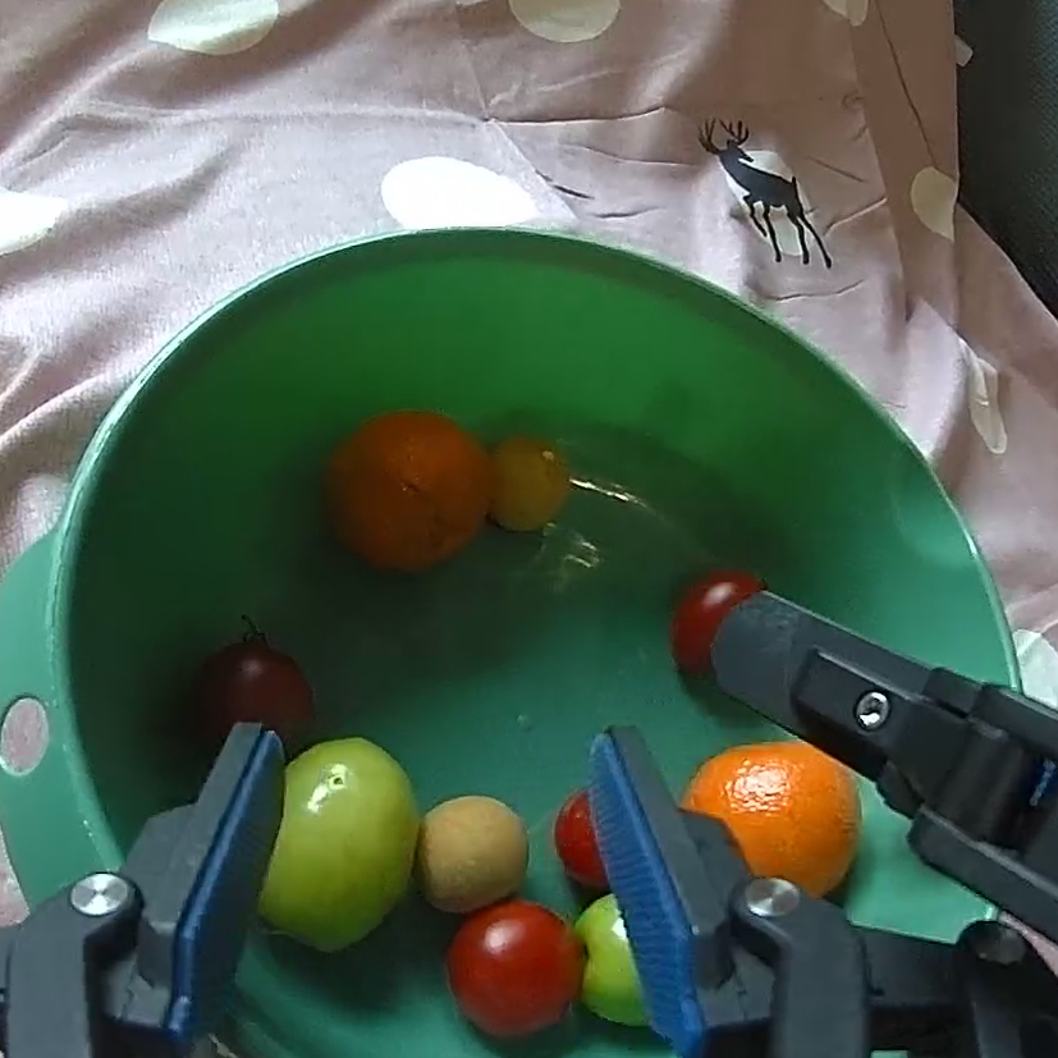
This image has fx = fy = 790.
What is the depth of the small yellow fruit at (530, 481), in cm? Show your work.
Real size ≈ 2.7 cm
Edges: (530, 439), (530, 532)
Size in pixels = 532 − 439 = 93 px
Distance = focal length × real size ÷ size in pixels = 790 × 2.7 ÷ 93 = 22.9 cm
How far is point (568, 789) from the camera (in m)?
0.195
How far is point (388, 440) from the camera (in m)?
0.193
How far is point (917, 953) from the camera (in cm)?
6.7
